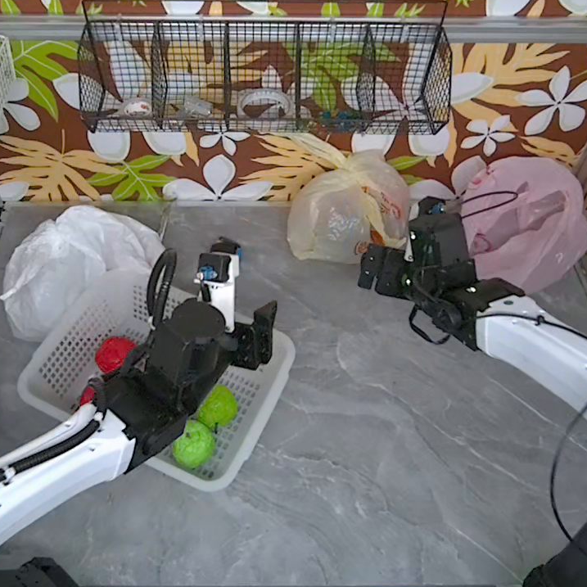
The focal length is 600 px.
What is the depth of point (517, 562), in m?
0.813
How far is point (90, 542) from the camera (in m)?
0.829
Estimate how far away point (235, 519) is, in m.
0.850
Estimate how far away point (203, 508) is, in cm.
85.7
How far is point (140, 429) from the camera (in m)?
0.572
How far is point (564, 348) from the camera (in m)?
0.555
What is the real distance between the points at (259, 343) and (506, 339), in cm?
27.7
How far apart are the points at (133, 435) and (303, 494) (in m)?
0.399
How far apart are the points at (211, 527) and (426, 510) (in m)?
0.305
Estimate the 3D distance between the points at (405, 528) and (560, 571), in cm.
23.8
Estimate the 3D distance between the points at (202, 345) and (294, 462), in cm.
38.9
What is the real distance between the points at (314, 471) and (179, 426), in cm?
35.9
